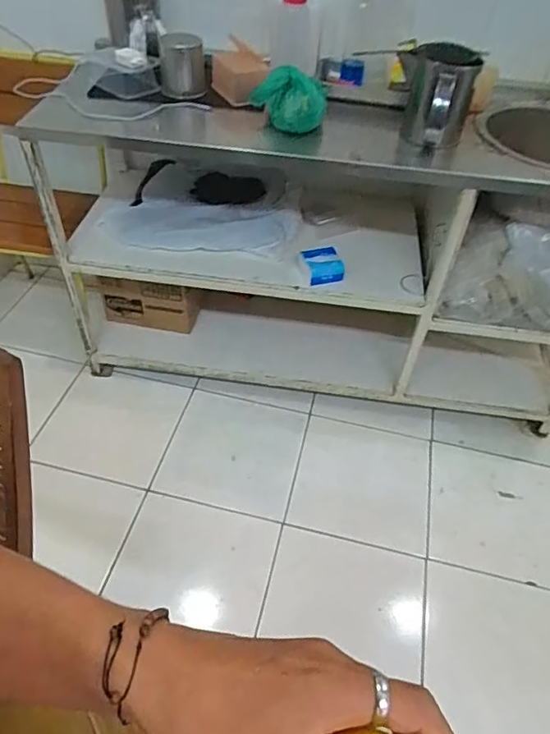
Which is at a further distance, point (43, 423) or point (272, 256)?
point (43, 423)

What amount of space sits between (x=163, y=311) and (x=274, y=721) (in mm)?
1640

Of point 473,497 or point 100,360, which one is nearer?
point 473,497

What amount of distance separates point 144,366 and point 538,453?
132.2 cm

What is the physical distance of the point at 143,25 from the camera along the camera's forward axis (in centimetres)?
133.4

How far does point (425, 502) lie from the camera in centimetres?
157.1

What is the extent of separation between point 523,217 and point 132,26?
1110 millimetres

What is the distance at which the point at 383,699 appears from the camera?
0.793ft

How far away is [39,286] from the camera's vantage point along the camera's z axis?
219.8cm

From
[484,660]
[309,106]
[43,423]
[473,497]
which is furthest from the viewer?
[43,423]

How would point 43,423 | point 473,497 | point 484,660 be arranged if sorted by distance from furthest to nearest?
point 43,423, point 473,497, point 484,660

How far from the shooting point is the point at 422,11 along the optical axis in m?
1.55

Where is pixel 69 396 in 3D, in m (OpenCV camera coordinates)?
(-0.696, 0.101, 1.777)

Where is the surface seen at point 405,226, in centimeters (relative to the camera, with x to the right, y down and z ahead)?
(43.3, -46.9, 174.8)

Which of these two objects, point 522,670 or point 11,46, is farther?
point 11,46

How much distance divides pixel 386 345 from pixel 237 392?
514mm

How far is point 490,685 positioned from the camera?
4.181ft

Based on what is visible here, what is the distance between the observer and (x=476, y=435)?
171.2cm

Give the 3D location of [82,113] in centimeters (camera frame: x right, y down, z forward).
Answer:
(-47.6, -62.6, 129.7)

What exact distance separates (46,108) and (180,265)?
49.2cm

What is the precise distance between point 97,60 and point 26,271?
1096 mm

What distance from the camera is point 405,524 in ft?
4.99

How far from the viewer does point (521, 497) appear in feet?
5.18
